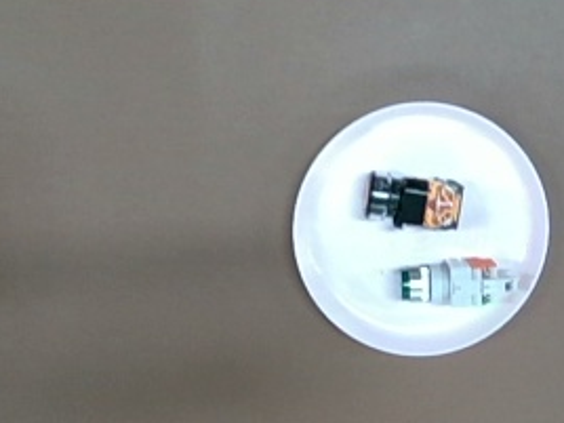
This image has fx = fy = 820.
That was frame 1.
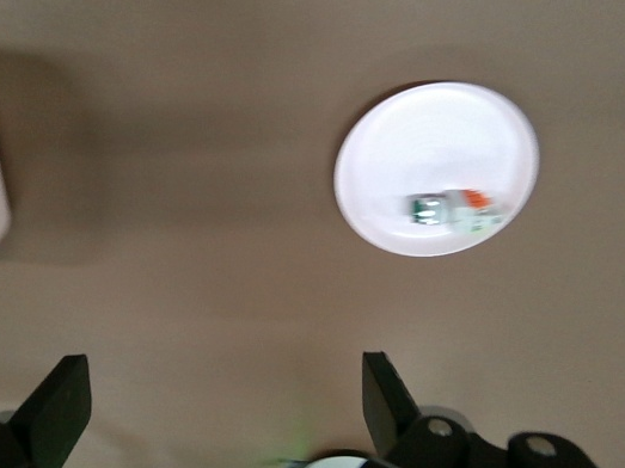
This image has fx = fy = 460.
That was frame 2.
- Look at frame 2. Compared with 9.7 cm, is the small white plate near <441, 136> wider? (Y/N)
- Y
